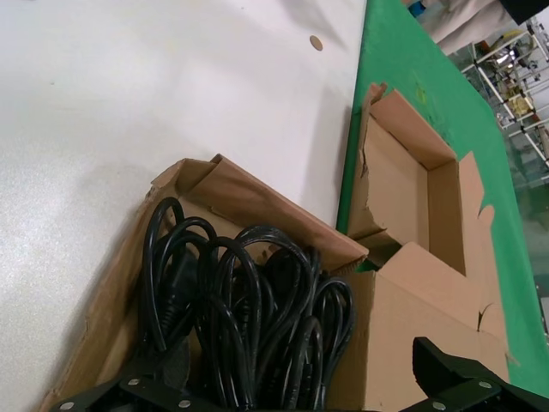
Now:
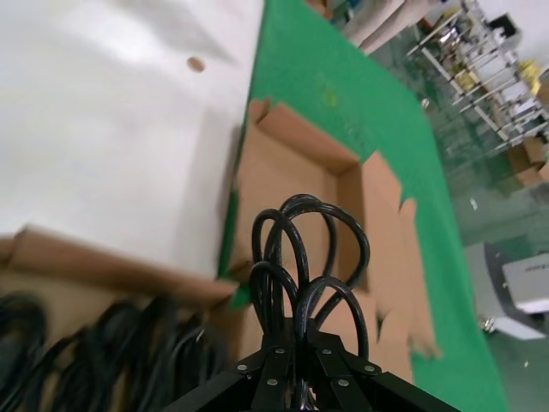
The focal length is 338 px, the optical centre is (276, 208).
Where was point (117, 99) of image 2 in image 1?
[257, 62]
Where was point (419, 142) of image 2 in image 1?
[495, 154]
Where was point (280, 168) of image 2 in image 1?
[383, 153]
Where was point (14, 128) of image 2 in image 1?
[182, 72]
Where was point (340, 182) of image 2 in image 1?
[430, 177]
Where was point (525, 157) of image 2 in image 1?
out of view
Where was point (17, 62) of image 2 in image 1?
[184, 15]
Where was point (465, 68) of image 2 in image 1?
[520, 92]
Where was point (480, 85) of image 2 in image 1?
[534, 112]
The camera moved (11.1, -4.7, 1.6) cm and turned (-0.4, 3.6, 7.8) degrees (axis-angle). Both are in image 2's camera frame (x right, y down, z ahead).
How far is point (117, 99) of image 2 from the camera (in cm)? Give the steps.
Same point in image 1: (257, 62)
Lens distortion: small
With the camera's turn undone = (257, 62) rotated by (0.4, -3.6, -7.8) degrees = (216, 64)
Parallax in x = 216 − 117 = 99 px
Pixels from centre = 216 − 276 = -60 px
Depth = (focal length × move right − pixels from centre × move ahead) / parallax = (338 × 11.1 − (-60) × 1.6) / 99 = (3751.8 − (-96)) / 99 = 3847.8 / 99 = 38.9 cm
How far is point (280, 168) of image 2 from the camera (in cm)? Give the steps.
Same point in image 1: (383, 153)
Lens distortion: small
With the camera's turn undone = (383, 153) rotated by (0.4, -3.6, -7.8) degrees = (352, 139)
Parallax in x = 352 − 280 = 72 px
Pixels from centre = 352 − 276 = 76 px
Depth = (focal length × move right − pixels from centre × move ahead) / parallax = (338 × 11.1 − 76 × 1.6) / 72 = (3751.8 − 121.6) / 72 = 3630.2 / 72 = 50.4 cm
